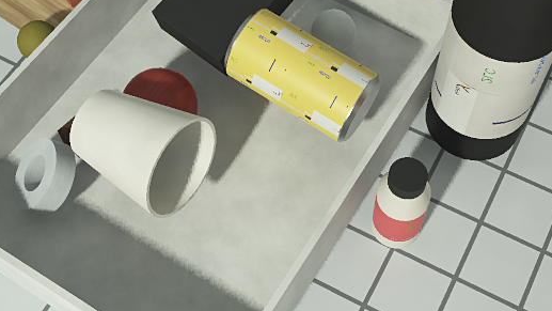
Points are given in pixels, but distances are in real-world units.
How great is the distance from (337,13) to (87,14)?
23.1 centimetres

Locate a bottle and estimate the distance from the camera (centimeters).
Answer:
(400, 203), 64.3 centimeters

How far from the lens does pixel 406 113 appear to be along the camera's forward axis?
715 millimetres

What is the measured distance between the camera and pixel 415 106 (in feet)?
2.431

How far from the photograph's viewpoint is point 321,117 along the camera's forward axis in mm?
679

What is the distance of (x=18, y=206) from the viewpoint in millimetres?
734

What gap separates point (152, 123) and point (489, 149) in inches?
11.78

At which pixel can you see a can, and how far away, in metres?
[301, 74], 0.675 metres

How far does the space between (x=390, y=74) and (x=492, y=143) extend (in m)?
0.125

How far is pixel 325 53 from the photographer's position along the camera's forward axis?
682 mm

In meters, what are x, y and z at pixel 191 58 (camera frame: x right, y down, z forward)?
(-0.082, -0.094, 0.804)

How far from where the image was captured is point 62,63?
2.499 feet

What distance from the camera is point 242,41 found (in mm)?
687

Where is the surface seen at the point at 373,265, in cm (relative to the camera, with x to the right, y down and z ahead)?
(8.2, 9.3, 70.3)

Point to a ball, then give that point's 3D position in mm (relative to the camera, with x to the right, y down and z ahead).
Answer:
[334,29], at (55, -117, 768)

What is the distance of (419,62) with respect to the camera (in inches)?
31.33
